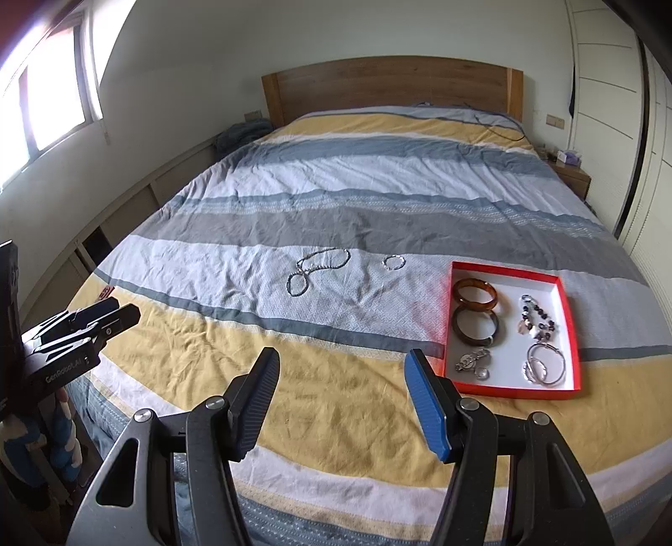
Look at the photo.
| the spot at pixel column 331, row 216 depth estimate (millimetres) | 592 |
| distance camera to the spot at pixel column 367, row 505 (millimetres) | 199 |
| nearer the camera, the spot at pixel column 162, row 337 or the spot at pixel column 204, row 116 | spot at pixel column 162, row 337 |
| the spot at pixel column 545, row 168 depth estimate (millimetres) | 798 |
